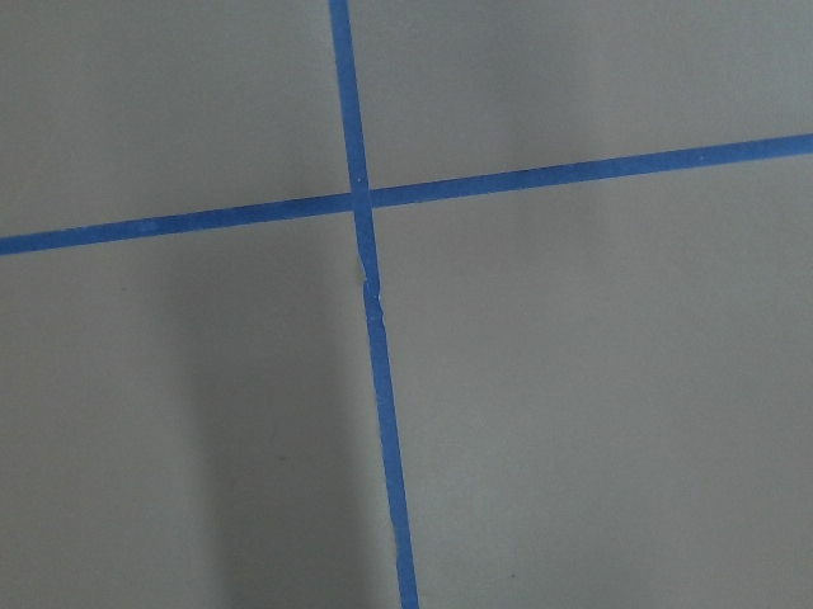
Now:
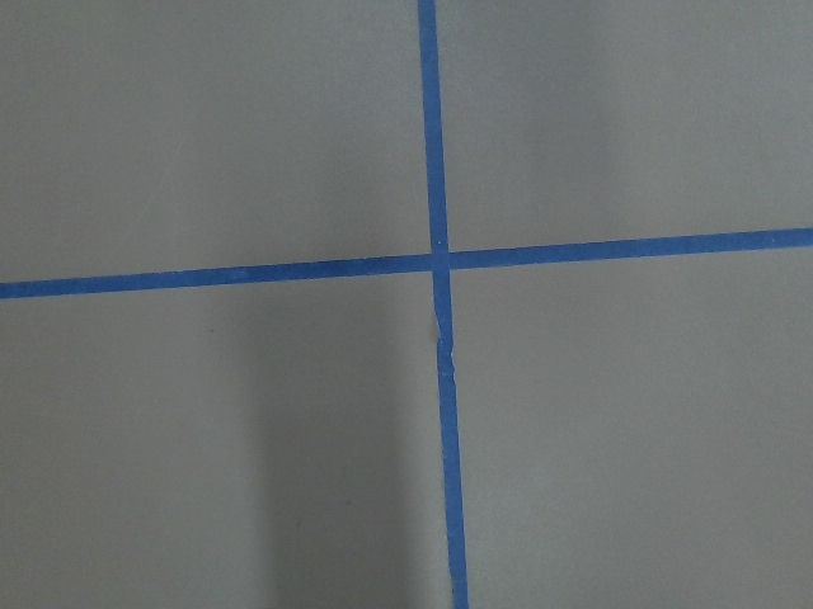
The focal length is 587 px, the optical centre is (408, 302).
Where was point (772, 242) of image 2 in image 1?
[701, 161]
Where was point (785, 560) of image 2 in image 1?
[724, 481]
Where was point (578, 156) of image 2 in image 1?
[498, 80]
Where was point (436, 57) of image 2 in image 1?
out of view
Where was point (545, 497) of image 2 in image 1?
[483, 437]
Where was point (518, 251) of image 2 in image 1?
[442, 185]
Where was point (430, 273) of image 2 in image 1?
[351, 213]
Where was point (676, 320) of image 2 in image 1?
[606, 247]
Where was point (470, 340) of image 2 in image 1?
[398, 281]
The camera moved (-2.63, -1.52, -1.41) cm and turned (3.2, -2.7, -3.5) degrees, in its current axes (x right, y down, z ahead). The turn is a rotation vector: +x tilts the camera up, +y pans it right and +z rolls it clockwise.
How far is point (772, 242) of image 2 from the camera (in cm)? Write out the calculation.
Match in image 1: (701, 161)
Lens distortion: small
With the camera's turn undone = (701, 161) rotated by (-3.2, 2.7, 3.5) degrees = (740, 211)
Shift in x = 740 - 772 = -32 px
Pixels from centre = 740 - 408 = 332 px
Depth = (focal length × move right - pixels from centre × move ahead) / shift = (587 × (-2.63) - 332 × (-1.41)) / (-32) = (-1543.81 - (-468.12)) / (-32) = -1075.69 / (-32) = 33.6 cm
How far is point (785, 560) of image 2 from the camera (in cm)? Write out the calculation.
Match in image 1: (724, 481)
Lens distortion: small
With the camera's turn undone = (724, 481) rotated by (-3.2, 2.7, 3.5) degrees = (754, 544)
Shift in x = 754 - 785 = -31 px
Pixels from centre = 754 - 408 = 346 px
Depth = (focal length × move right - pixels from centre × move ahead) / shift = (587 × (-2.63) - 346 × (-1.41)) / (-31) = (-1543.81 - (-487.86)) / (-31) = -1055.95 / (-31) = 34.1 cm
